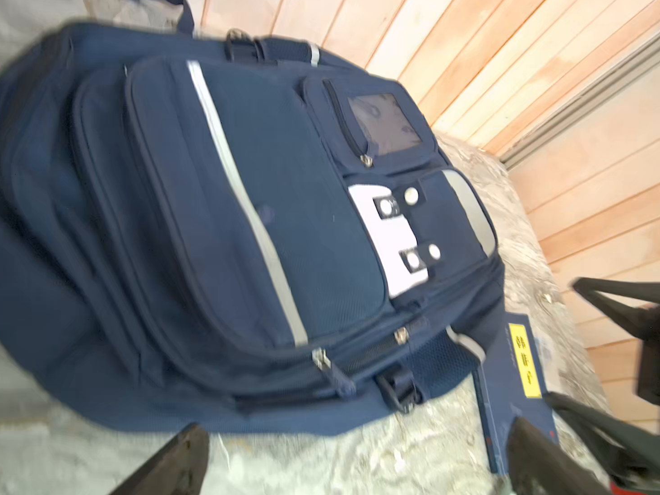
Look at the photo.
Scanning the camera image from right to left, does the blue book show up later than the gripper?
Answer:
no
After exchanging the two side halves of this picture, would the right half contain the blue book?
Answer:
no
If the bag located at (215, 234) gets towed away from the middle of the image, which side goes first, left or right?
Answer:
left
